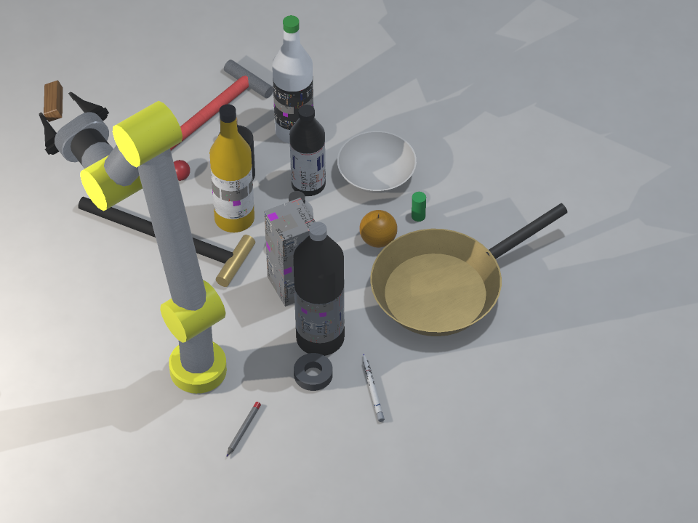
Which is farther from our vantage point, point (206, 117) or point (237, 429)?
point (206, 117)

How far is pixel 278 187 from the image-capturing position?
4520mm

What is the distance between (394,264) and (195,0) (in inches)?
31.51

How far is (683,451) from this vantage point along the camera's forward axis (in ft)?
13.594

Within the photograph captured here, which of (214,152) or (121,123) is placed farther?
(214,152)

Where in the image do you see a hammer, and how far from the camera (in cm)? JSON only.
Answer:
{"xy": [201, 247], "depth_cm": 439.9}

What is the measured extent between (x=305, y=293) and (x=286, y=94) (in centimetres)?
50.6

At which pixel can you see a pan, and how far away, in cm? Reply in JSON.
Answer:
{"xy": [443, 277], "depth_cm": 437.9}

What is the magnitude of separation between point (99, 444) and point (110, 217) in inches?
19.67

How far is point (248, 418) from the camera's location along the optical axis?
4.176 metres

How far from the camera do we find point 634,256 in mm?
4413

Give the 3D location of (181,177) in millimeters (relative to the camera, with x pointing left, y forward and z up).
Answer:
(319, 4508, 160)

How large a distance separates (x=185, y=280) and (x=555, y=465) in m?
0.722

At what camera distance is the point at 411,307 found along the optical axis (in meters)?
4.336

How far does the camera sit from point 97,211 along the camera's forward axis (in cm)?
445.9

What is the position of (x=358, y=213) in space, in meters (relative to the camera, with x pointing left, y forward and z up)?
(-0.017, 4.479, 0.090)

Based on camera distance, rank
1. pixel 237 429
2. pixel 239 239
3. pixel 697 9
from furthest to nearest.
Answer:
pixel 697 9 > pixel 239 239 > pixel 237 429

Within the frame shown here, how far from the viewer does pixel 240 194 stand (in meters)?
4.369

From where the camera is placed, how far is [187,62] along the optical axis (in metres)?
4.722
